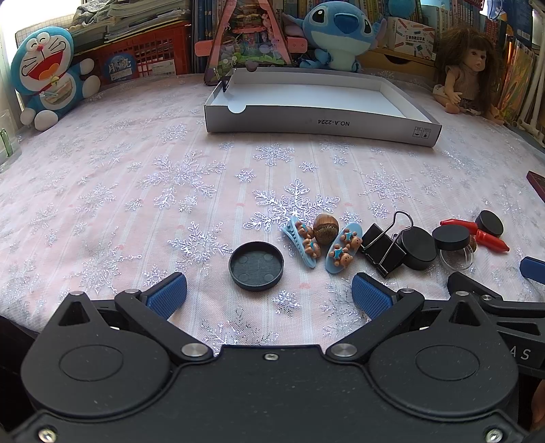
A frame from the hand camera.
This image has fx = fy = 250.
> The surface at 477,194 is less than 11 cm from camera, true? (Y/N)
N
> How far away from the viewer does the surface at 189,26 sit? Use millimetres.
~447 mm
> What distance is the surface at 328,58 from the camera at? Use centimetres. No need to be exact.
~42 cm
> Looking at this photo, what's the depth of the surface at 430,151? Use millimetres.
~283 mm
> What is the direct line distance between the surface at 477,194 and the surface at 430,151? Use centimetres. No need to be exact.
~9 cm
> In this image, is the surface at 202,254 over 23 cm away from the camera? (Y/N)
N
